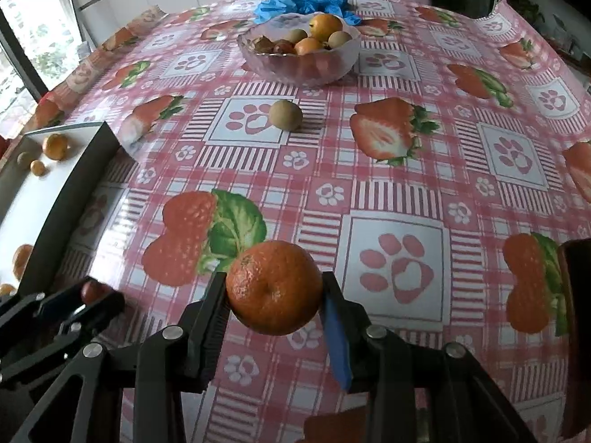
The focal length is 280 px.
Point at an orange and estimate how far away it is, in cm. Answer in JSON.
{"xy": [273, 284], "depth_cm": 9.6}
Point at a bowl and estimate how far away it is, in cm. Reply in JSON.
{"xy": [318, 68], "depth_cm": 22.6}
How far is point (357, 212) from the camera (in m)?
0.176
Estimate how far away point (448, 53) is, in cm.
27.4
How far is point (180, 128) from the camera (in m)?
0.252
